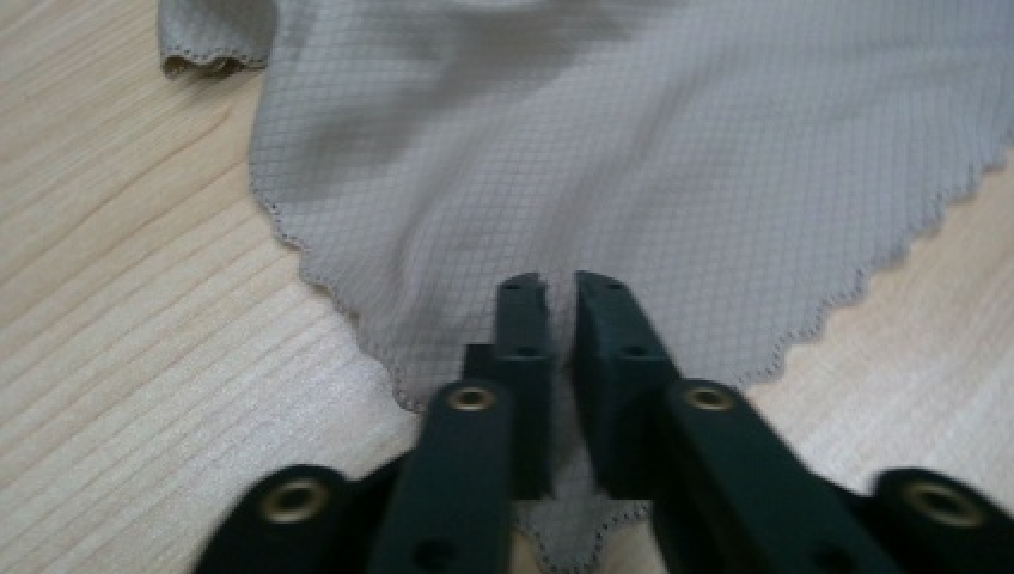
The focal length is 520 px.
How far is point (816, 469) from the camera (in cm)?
10.2
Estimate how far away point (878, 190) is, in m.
0.110
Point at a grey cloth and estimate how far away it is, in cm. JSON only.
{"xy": [713, 149], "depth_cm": 11.6}
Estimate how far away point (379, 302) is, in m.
0.101
